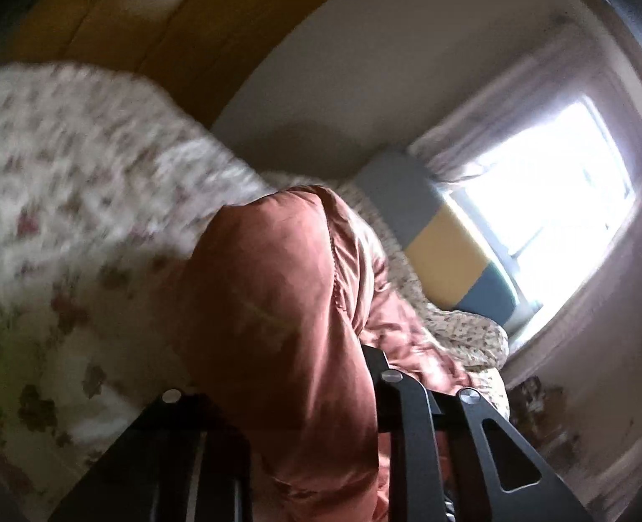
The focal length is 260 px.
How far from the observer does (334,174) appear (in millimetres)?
1377

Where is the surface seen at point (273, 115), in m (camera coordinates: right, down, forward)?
(-0.284, -0.873, 1.351)

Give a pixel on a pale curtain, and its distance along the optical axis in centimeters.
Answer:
[488,123], 93.7 centimeters

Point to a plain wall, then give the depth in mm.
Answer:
(363, 82), 1175 mm

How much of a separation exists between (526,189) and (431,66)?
92.5cm

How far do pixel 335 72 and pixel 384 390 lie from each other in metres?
1.585

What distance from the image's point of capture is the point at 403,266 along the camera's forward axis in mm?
1009

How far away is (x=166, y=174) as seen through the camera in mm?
280

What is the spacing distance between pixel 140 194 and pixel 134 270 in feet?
0.361

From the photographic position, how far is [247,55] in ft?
3.603

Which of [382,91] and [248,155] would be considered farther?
[248,155]

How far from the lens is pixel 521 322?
1313mm

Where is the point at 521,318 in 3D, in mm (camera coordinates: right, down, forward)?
(1348, 381, 1314)

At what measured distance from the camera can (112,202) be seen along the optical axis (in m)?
0.186

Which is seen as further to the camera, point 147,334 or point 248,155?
point 248,155

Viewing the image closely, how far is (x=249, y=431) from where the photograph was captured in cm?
6.0

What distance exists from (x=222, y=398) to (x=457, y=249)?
1186mm

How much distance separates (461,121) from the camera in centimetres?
99.6

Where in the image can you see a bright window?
[546, 194]

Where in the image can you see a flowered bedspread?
[83, 220]

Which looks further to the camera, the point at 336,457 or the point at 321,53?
the point at 321,53
